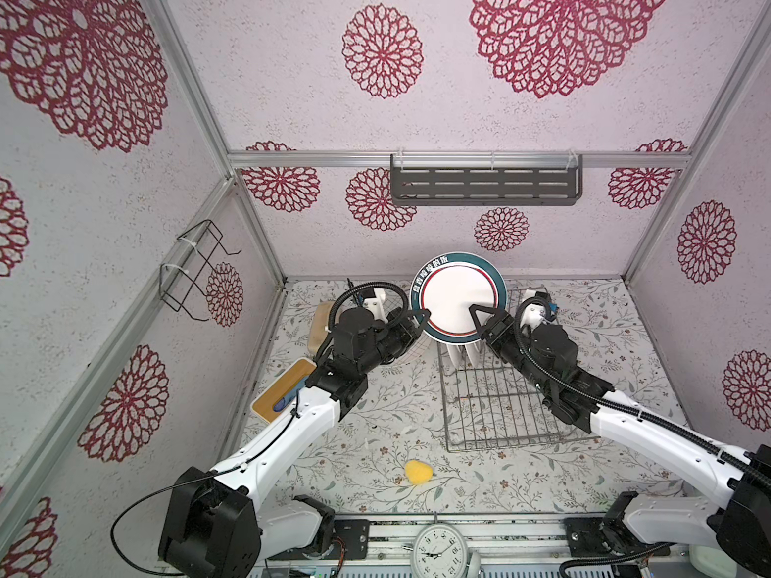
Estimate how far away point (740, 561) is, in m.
0.449
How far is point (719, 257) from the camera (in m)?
0.892
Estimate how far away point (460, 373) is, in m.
1.004
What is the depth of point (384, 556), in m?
0.750
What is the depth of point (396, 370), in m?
1.012
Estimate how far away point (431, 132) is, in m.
0.910
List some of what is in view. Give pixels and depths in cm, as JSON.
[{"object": "yellow sponge piece", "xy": [418, 472], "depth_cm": 82.8}, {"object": "white analog clock", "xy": [439, 550], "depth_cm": 71.0}]
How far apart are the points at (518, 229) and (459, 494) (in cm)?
77.0
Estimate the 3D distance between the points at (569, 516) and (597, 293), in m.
0.692
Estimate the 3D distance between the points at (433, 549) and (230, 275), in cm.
83.7
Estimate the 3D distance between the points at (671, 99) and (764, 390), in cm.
67.9
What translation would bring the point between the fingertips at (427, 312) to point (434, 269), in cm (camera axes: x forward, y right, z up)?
1.3, 1.4, 9.1
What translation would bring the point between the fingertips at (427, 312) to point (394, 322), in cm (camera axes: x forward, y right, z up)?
-8.7, -5.9, -1.9
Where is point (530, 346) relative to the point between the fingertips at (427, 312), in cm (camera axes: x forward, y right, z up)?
-19.1, 16.7, -5.4
